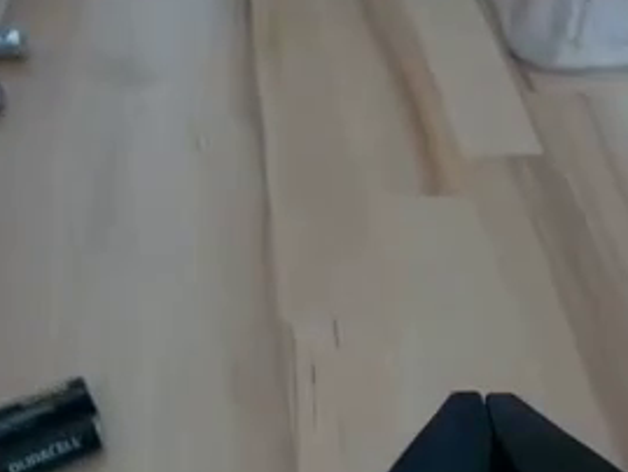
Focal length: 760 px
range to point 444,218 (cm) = 33
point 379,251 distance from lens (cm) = 32
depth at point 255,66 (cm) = 42
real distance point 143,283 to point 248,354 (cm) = 6
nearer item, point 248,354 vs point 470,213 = point 248,354
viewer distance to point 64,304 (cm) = 30
